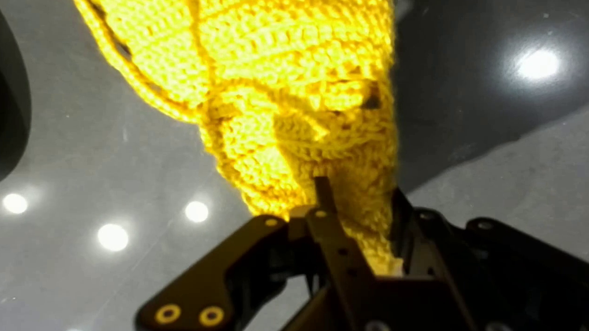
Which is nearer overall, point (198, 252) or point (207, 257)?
point (207, 257)

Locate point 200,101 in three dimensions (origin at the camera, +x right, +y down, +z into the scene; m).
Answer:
(-0.047, -0.032, 0.172)

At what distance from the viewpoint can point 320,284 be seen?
0.337 feet

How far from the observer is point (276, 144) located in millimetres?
164

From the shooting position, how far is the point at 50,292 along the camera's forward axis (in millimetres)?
300

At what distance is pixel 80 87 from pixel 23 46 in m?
0.04

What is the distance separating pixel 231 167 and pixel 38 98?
6.33 inches

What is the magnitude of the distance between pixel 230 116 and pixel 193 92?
2.2 centimetres

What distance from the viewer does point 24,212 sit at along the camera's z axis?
269 mm

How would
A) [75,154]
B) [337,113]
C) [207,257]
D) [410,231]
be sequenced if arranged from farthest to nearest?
[75,154], [337,113], [410,231], [207,257]

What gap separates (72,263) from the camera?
0.933 ft

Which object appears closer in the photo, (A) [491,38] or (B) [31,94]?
(A) [491,38]

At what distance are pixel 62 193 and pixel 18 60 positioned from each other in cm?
9.7

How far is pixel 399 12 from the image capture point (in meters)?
0.20

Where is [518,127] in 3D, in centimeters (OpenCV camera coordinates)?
(14.0, -2.4, 21.5)

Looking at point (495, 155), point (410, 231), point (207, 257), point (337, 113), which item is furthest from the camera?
point (495, 155)

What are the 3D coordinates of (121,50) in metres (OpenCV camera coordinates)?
(-0.092, -0.061, 0.182)

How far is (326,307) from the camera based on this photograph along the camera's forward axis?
8.5 cm

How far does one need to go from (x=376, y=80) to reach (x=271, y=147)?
57 millimetres

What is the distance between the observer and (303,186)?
0.16 metres

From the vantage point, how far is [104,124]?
9.28 inches

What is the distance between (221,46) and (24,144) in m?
0.19

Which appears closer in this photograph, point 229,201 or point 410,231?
point 410,231
